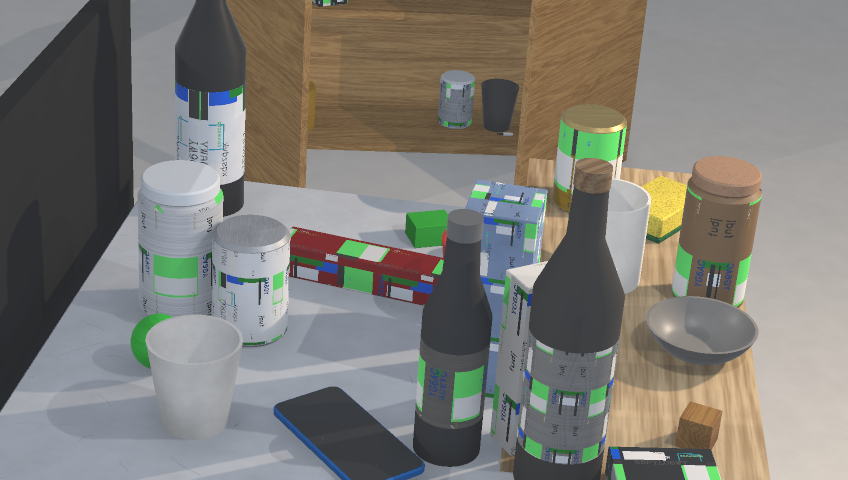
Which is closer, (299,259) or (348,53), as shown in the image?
(299,259)

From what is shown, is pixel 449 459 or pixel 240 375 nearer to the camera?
pixel 449 459

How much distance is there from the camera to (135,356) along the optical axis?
159.3 centimetres

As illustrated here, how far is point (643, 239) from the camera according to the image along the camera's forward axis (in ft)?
5.837

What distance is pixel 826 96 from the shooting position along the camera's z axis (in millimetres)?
4049

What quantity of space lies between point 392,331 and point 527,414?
28.5 centimetres

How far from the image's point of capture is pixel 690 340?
67.30 inches

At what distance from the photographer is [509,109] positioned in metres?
3.683

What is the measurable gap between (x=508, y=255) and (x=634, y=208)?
321 mm

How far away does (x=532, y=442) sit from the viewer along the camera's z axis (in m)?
1.449

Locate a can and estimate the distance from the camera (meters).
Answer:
[252,277], 1.614 meters

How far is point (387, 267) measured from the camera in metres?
1.739

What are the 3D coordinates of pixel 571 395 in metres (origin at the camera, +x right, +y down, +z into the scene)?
(0.122, 0.128, 1.413)

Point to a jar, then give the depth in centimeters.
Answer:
(177,237), 162.9 centimeters

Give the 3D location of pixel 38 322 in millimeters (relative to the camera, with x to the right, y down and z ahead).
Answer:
(-386, 83, 1715)

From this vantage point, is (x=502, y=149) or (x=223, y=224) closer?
(x=223, y=224)

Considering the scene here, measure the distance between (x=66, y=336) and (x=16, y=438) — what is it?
6.82 inches

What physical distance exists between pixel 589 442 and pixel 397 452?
17.4 cm

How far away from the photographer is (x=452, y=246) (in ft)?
4.660
